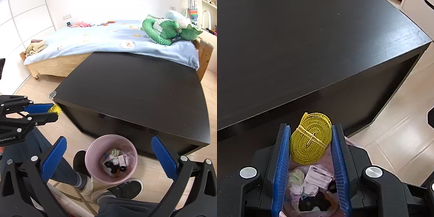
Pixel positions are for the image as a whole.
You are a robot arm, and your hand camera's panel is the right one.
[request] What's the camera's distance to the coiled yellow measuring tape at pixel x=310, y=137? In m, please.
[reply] roughly 0.113 metres
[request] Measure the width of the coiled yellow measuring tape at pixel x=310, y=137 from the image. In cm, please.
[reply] roughly 2.0 centimetres
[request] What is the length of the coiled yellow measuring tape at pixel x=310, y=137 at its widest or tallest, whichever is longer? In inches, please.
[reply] roughly 1.2 inches
